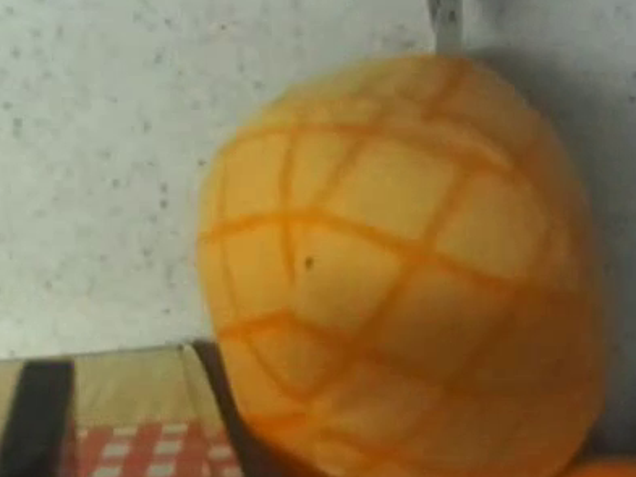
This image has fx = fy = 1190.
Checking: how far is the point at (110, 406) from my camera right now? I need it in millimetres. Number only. 264
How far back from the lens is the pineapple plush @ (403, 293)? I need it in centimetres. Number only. 20.9
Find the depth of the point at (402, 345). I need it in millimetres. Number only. 210
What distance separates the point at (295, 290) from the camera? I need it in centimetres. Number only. 21.2
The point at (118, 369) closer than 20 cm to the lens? No
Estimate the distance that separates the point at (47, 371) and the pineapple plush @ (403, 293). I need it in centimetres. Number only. 7.9
